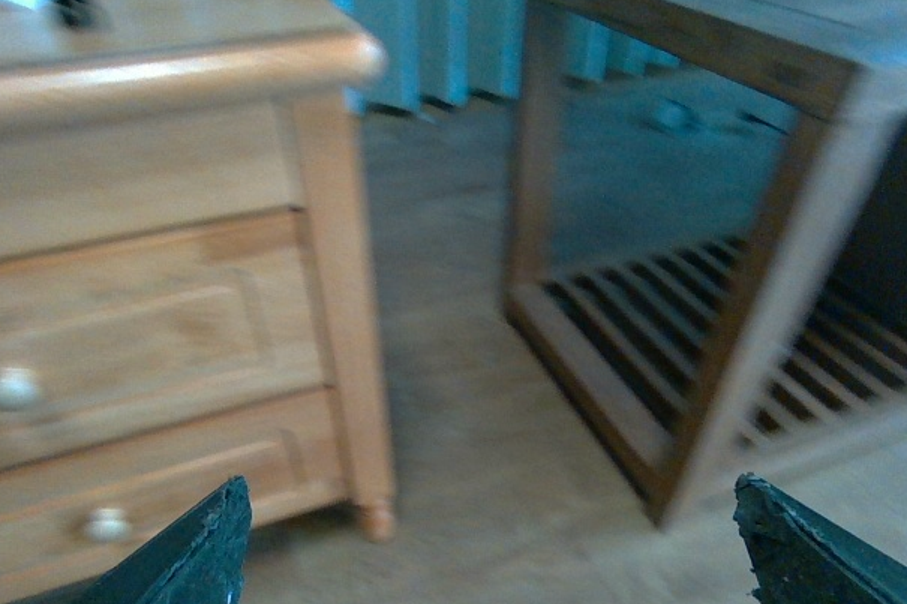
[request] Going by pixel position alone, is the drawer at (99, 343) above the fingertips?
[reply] Yes.
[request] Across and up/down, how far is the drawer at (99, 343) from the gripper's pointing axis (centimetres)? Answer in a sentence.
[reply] It's 21.1 centimetres left and 10.3 centimetres down in the gripper's frame.
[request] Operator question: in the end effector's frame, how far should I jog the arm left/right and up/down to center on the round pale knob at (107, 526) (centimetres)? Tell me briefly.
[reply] Move 25.3 centimetres left and 26.1 centimetres down.
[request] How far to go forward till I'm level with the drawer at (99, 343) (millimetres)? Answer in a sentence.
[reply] Depth-wise, along the approach, the drawer at (99, 343) lies in front of the fingers by 239 millimetres.
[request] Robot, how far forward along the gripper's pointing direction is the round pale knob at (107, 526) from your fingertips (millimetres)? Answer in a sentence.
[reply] The forward offset of the round pale knob at (107, 526) from the gripper's fingertips along the approach axis is 244 millimetres.
